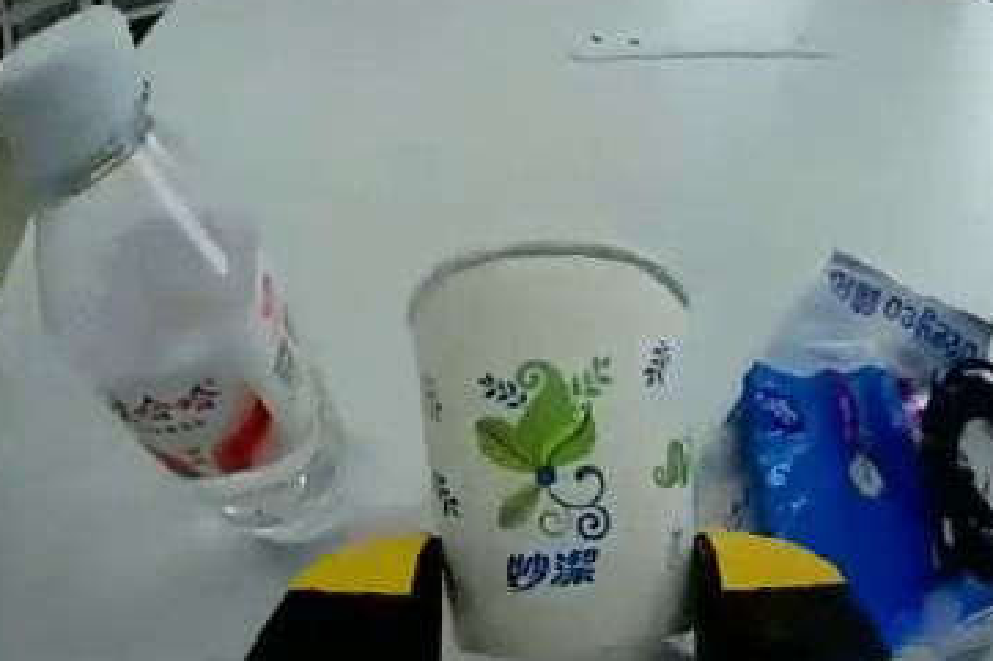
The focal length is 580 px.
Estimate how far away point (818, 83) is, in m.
0.47
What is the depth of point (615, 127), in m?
0.38
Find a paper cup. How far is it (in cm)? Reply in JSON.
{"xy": [547, 344], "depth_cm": 10.5}
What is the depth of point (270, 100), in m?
0.39
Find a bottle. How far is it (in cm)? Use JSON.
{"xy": [157, 289], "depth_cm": 9.4}
